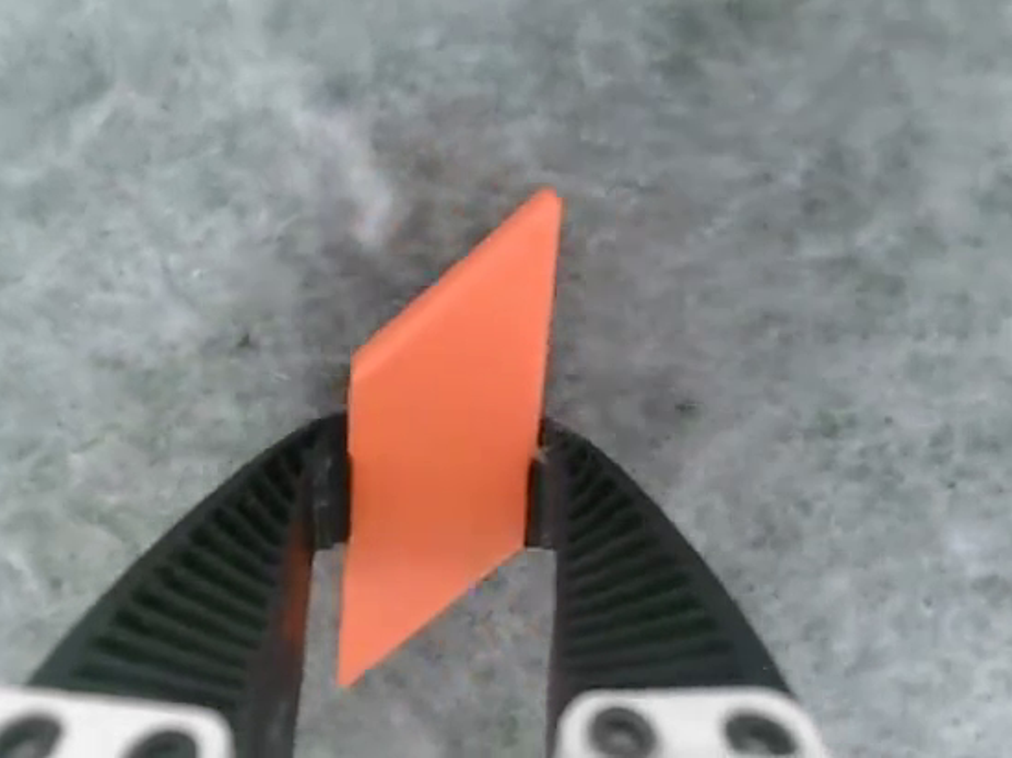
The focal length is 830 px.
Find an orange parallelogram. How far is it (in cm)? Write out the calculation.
Position in the image: (448, 380)
Edges: (348, 427), (535, 447)
Size in pixels = √((535 − 348)² + (447 − 427)²) = 188 px
Physical size ≈ 2.6 cm
Distance = focal length × physical size / size in pixels = 830 × 2.6 / 188 = 11.5 cm
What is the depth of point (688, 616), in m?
0.09
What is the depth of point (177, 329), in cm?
11.9
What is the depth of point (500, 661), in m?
0.13
